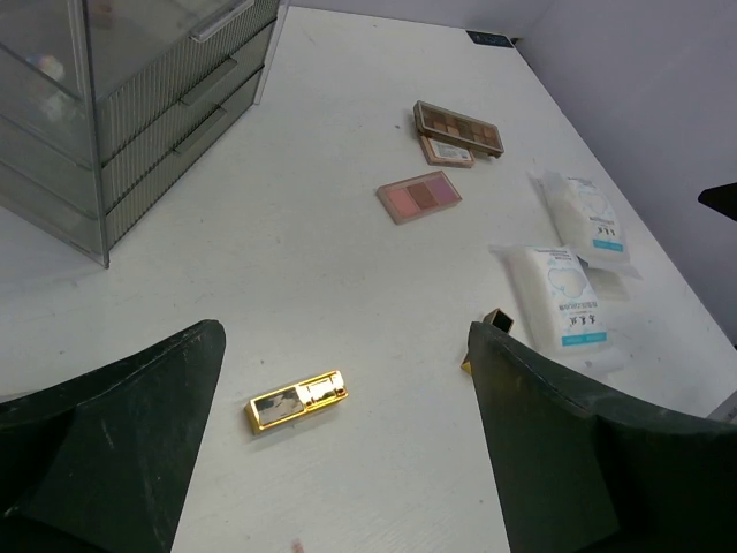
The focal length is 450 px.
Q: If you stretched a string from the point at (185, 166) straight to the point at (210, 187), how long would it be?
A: 1.1 inches
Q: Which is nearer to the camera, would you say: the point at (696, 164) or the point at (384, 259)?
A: the point at (384, 259)
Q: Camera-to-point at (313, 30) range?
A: 23.6 inches
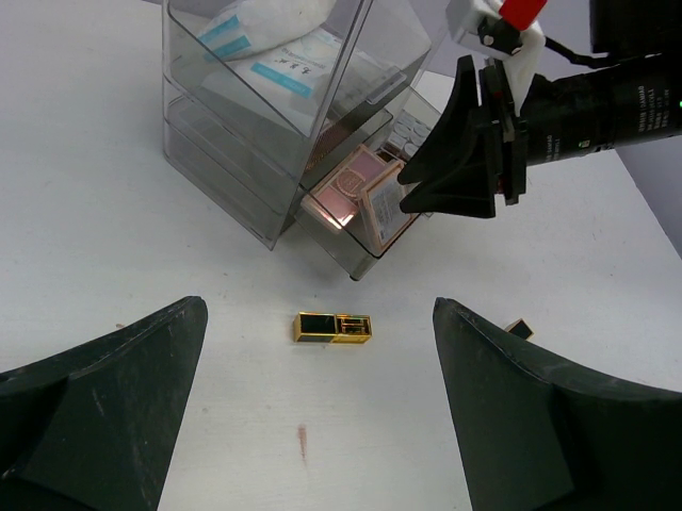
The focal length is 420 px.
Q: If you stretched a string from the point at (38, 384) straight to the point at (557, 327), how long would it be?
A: 22.7 inches
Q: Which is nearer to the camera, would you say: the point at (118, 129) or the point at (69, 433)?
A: the point at (69, 433)
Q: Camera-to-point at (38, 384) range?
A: 2.8 inches
